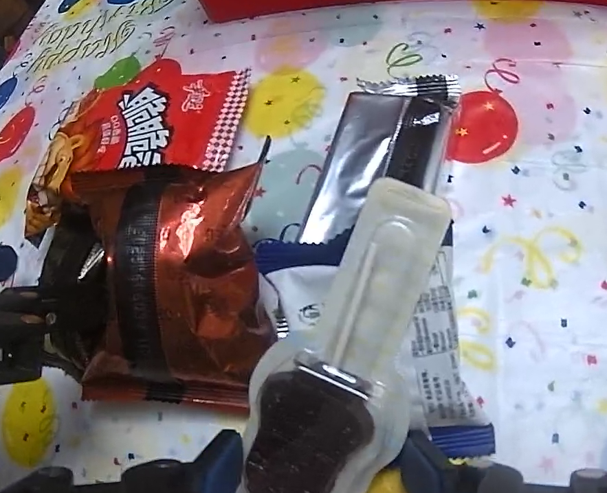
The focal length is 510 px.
Input: Tell me the distance from the camera to the spot at pixel 516,367. Round it. Answer in a sentence.
Output: I'd say 16 centimeters.
Input: Would you say the spot at pixel 175,425 sits under 29 centimeters away from the camera? Return a boolean.
Output: true
Input: Estimate depth: the spot at pixel 223,360. Round it. Tell me briefly.
Output: Depth: 17 centimeters.
Input: Depth to the spot at pixel 588,163, please. Round it. Answer in a sentence.
Output: Its depth is about 19 centimeters.
Input: So how far is the spot at pixel 175,425 from the spot at pixel 480,228? Round it. Tell me briefly.
Output: roughly 14 centimeters
Input: Does the gap between the lens and the spot at pixel 522,249 exceed 44 centimeters? Return a boolean.
Output: false
Input: What's the z-distance of the spot at pixel 370,34 from the camera? Round it. Tell me briefly.
Output: Roughly 26 centimeters from the viewpoint.
Input: Estimate, in the real 3D scene, the distance from the spot at pixel 223,360 to the spot at pixel 588,163. Round it. Answer in a sentence.
Output: I get 17 centimeters.
